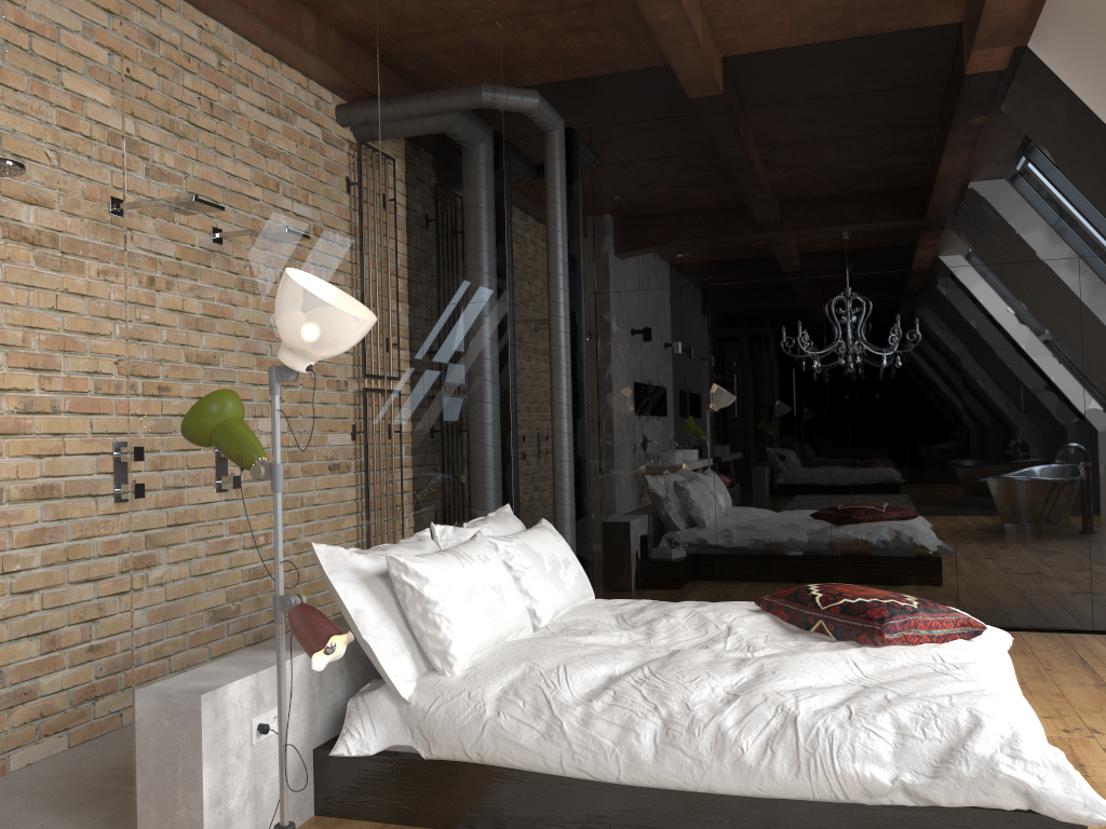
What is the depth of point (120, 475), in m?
3.83
